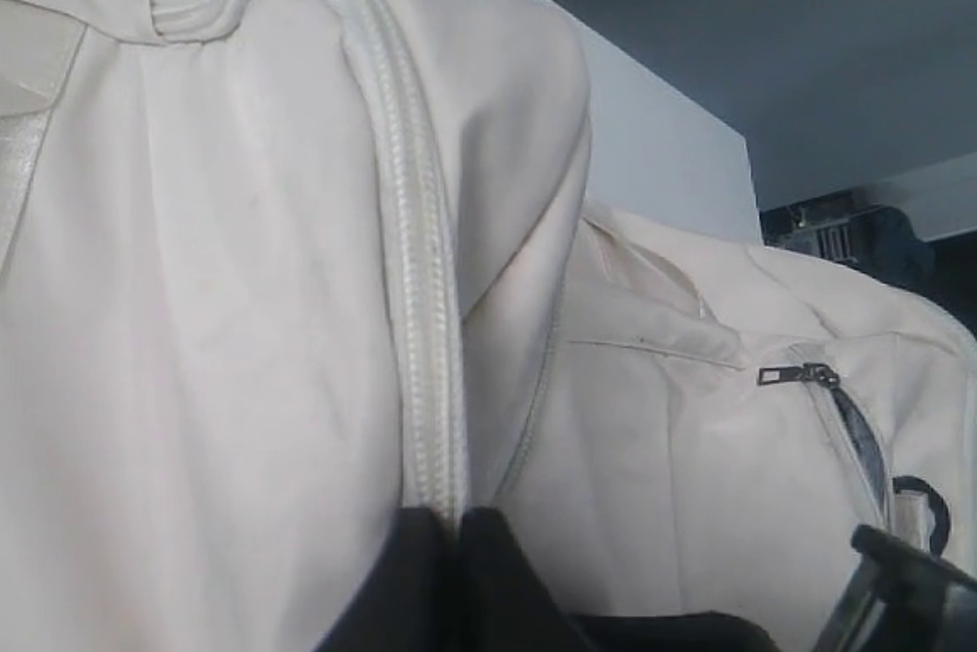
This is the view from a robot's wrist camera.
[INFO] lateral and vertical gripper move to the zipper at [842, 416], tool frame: 18.8 centimetres to the right and 9.4 centimetres down
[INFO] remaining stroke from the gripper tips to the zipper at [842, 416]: 25.4 centimetres
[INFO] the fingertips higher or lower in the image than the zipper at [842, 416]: lower
